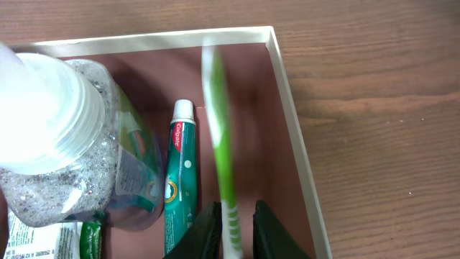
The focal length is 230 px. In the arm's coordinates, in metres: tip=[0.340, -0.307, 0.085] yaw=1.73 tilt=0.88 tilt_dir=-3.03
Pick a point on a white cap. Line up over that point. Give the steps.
White cap: at (52, 103)
Going straight down, the gripper lands at: (223, 222)
Gap right in the picture ≈ -0.060 m
Gap up in the picture ≈ 0.030 m
Picture right, in the arm's axes = (cos(yaw), sin(yaw)) = (cos(1.73), sin(1.73)) = (-0.159, 0.987)
Picture up, in the arm's axes = (-sin(yaw), cos(yaw)) = (-0.987, -0.159)
Move = gap right × picture right + gap up × picture up = -0.060 × (-0.159, 0.987) + 0.030 × (-0.987, -0.159) = (-0.020, -0.064) m
Target = tip + move = (0.340, -0.307) + (-0.020, -0.064) = (0.320, -0.371) m
Distance to move = √((-0.020)² + (-0.064)²) = 0.067 m
Lined up to begin with (within 0.02 m)? 0.067 ≥ 0.02, so no
